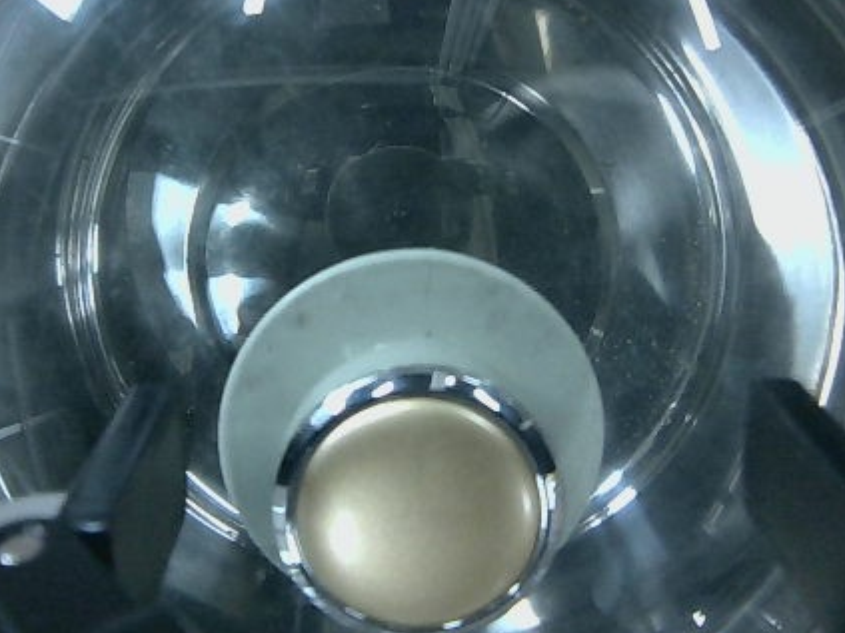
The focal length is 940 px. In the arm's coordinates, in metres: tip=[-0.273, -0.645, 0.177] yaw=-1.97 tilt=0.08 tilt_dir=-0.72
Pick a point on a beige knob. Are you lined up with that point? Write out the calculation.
Beige knob: pixel (420, 504)
Where the gripper would land: (461, 409)
Offset right in the picture ≈ -0.008 m
Offset up in the picture ≈ -0.007 m
Picture right, in the arm's axes = (cos(yaw), sin(yaw)) = (cos(-1.97), sin(-1.97)) = (-0.389, -0.921)
Picture up, in the arm's axes = (-sin(yaw), cos(yaw)) = (0.921, -0.389)
Move = offset right * picture right + offset up * picture up = -0.008 * (-0.389, -0.921) + (-0.007) * (0.921, -0.389) = (-0.003, 0.010) m
Goal = tip + move = (-0.273, -0.645) + (-0.003, 0.010) = (-0.276, -0.635) m
Distance to move = sqrt((-0.003)^2 + 0.010^2) = 0.010 m
Lined up (within 0.02 m)? 0.010 < 0.02, so yes
